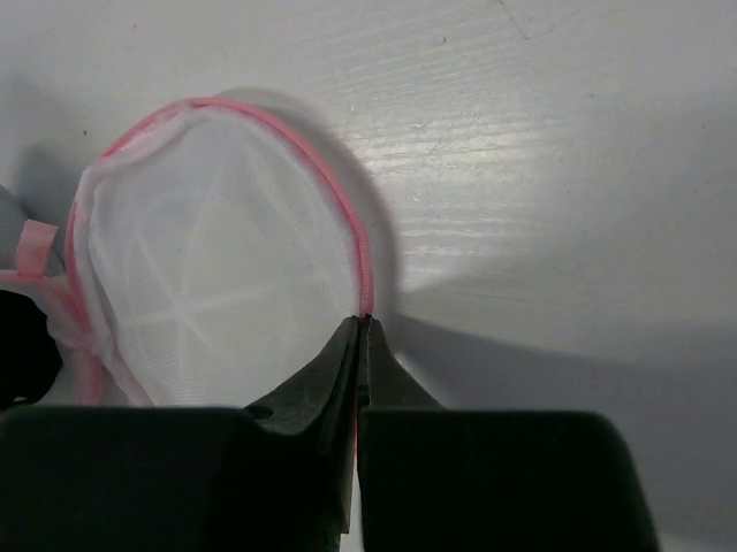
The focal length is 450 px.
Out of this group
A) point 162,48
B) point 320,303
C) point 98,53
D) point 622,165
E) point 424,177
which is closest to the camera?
point 622,165

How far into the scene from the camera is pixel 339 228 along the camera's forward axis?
152 millimetres

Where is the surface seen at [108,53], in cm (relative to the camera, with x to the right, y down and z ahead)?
(-12.6, -10.3, 21.0)

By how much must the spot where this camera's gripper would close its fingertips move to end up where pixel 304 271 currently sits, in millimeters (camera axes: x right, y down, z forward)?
(-21, -19, 13)

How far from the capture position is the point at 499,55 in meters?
0.123

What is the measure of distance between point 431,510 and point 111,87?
24.7 centimetres

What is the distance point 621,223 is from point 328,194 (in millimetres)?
88

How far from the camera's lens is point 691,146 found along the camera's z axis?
0.342 ft

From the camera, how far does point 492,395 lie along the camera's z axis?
13.8cm

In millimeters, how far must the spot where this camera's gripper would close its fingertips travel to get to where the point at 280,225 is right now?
49

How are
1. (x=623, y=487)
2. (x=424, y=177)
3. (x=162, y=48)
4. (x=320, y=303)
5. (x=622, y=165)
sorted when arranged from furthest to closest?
(x=162, y=48)
(x=320, y=303)
(x=424, y=177)
(x=622, y=165)
(x=623, y=487)

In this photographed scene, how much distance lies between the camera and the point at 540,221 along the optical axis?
0.124 metres

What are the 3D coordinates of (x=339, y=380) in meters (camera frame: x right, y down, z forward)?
(-0.008, 0.022, 0.093)

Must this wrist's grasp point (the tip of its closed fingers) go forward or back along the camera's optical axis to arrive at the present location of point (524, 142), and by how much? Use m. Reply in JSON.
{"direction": "back", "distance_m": 0.026}

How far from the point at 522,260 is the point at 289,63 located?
106mm

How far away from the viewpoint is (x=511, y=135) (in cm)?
12.4

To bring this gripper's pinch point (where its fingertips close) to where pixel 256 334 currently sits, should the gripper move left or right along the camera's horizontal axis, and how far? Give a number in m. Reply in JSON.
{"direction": "left", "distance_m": 0.043}

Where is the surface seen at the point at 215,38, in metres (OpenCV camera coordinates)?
(-0.063, -0.092, 0.175)

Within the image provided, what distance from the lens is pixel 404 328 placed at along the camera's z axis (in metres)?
0.150

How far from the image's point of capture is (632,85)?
109 millimetres

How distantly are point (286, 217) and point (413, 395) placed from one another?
0.320 ft

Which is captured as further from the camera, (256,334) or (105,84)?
(105,84)

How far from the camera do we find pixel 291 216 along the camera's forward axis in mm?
161

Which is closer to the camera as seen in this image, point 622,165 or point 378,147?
point 622,165

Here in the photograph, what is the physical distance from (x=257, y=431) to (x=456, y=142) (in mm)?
112

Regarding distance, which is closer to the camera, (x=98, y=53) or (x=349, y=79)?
(x=349, y=79)

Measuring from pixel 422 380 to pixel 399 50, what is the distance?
105mm
